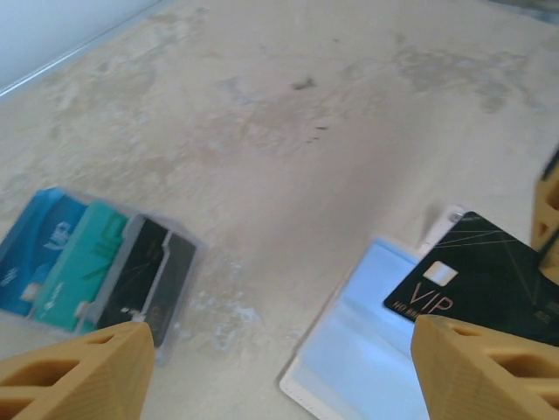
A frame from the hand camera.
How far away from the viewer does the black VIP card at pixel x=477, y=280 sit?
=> Approx. 5.2 in
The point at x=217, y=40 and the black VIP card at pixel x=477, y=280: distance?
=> Approx. 17.8 in
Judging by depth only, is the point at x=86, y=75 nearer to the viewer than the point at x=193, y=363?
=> No
